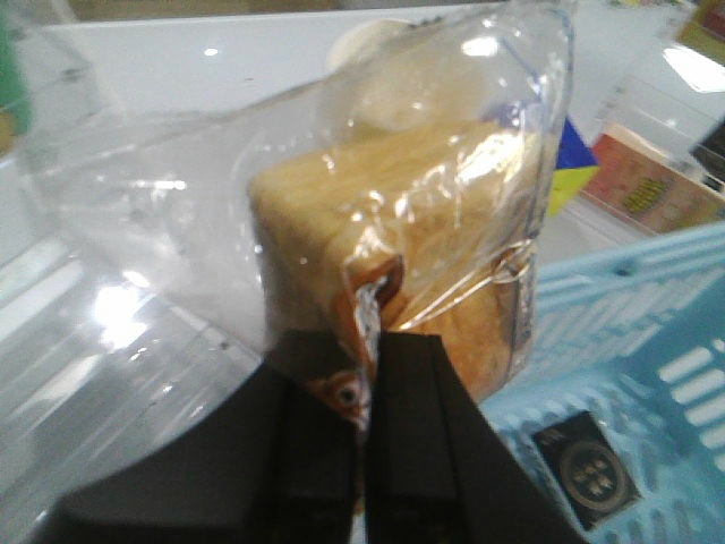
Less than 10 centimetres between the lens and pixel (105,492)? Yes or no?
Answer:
yes
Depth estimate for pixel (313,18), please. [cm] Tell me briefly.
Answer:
Its depth is about 70.3 centimetres.
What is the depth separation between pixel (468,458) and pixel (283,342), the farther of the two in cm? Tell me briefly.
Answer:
By about 2.6 centimetres.
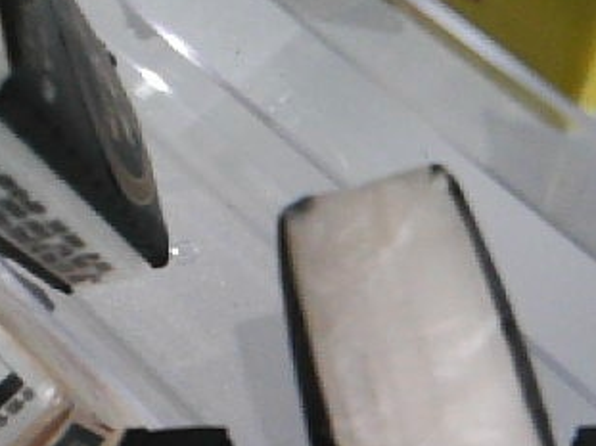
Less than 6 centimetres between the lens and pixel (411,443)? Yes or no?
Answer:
no
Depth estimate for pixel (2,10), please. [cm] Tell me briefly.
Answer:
Its depth is about 13.4 centimetres.
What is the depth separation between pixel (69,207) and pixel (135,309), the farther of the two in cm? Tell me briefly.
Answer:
By about 10.8 centimetres.
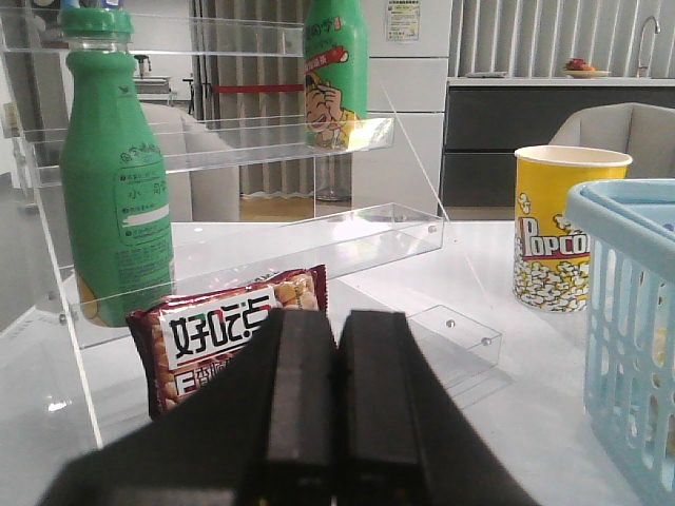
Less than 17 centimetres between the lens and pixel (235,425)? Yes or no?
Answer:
yes
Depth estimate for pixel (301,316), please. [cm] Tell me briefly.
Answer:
Its depth is about 10.8 centimetres.
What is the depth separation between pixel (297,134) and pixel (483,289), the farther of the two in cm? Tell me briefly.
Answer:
By about 17.8 centimetres.
